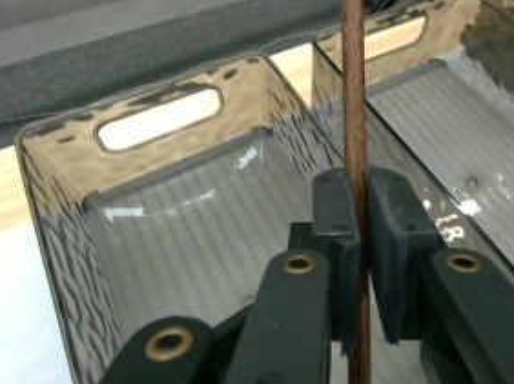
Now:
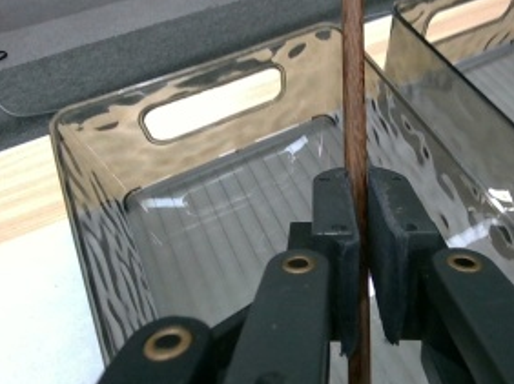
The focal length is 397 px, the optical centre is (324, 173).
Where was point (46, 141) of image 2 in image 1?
[11, 151]
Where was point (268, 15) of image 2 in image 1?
[237, 24]
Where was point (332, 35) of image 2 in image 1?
[260, 61]
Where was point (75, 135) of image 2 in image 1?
[37, 147]
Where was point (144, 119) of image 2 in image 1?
[99, 133]
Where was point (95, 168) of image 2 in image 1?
[56, 174]
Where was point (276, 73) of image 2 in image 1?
[213, 93]
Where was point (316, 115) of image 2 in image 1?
[254, 127]
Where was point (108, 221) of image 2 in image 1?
[67, 219]
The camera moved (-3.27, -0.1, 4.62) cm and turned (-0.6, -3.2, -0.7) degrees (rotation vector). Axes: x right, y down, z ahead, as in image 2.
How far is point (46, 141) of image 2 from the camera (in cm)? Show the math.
In image 1: (11, 151)
Lens distortion: small
Without the rotation = (11, 151) rotated by (0.6, 3.2, 0.7) degrees = (46, 144)
Disparity in y = 144 − 141 = 3 px, too small to triangulate
Depth by eye ≈ 29.2 cm
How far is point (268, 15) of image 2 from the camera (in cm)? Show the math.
In image 1: (237, 24)
Lens distortion: small
Without the rotation = (237, 24) rotated by (0.6, 3.2, 0.7) degrees = (262, 20)
Disparity in x = 262 − 268 = -6 px, too small to triangulate
Depth by eye ≈ 153.6 cm
